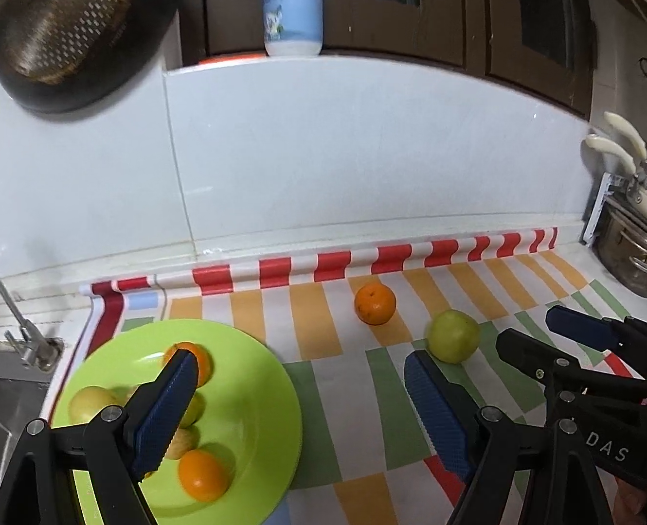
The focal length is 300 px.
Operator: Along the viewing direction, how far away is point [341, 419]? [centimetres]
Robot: approximately 21.0 centimetres
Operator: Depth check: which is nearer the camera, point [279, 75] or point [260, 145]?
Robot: point [279, 75]
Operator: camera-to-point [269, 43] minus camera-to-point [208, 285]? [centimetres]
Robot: approximately -8.7 centimetres
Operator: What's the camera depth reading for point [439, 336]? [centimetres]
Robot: approximately 24.2 centimetres
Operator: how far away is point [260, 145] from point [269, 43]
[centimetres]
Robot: approximately 11.1 centimetres
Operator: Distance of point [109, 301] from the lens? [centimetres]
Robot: approximately 30.1 centimetres
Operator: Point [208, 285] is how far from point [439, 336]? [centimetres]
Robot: approximately 25.0 centimetres
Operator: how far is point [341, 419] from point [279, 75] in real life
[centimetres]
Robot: approximately 30.4 centimetres
